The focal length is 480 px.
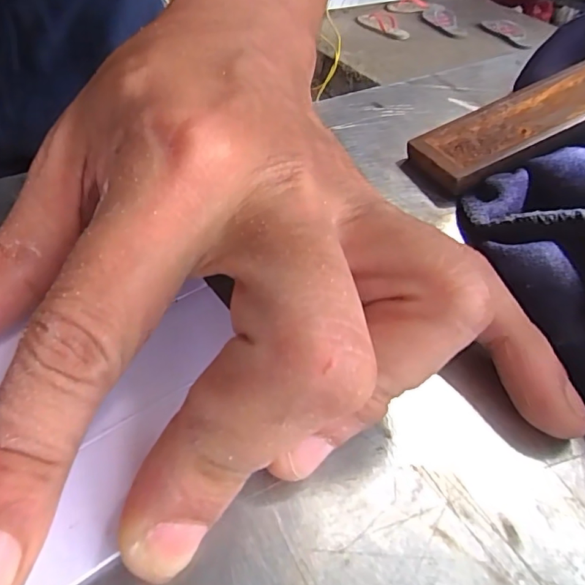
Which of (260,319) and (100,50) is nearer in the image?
(260,319)

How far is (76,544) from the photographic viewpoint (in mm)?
89

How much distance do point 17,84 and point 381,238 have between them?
0.438 metres

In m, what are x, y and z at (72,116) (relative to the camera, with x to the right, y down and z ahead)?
(-0.057, -0.046, 0.114)

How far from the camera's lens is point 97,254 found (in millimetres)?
86

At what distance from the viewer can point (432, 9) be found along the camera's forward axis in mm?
2189

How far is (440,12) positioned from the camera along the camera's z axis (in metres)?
2.160

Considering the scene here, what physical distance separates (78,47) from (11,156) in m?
0.124

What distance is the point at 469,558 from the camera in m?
0.104

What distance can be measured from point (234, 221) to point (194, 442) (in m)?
0.040

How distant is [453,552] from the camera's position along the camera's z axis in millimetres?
104

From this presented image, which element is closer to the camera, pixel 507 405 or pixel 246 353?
pixel 246 353

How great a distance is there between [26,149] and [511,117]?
0.420 m

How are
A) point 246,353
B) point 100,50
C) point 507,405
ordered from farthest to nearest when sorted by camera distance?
1. point 100,50
2. point 507,405
3. point 246,353

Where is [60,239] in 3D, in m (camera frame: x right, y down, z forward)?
(-0.057, -0.013, 0.110)

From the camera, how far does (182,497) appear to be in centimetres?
8.4

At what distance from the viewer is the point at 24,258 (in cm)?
10.4

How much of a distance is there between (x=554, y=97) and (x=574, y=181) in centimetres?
5.7

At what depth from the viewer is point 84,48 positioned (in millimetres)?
408

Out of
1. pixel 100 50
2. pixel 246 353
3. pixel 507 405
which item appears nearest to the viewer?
pixel 246 353

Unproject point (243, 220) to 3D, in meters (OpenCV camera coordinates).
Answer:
(-0.010, -0.014, 0.093)

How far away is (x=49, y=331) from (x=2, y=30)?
42.1 cm

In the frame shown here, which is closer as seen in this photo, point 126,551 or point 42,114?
point 126,551
